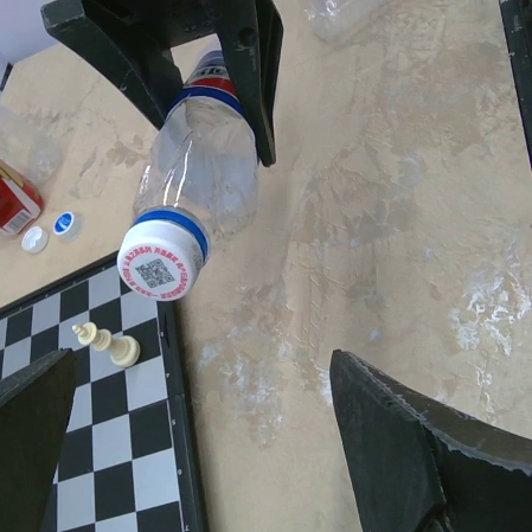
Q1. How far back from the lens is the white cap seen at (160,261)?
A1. 16.2 cm.

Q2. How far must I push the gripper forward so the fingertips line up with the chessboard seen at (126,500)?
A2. 2.5 cm.

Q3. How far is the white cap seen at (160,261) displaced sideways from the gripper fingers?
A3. 1.5 cm left.

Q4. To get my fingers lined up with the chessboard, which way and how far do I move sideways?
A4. 6.3 cm left.

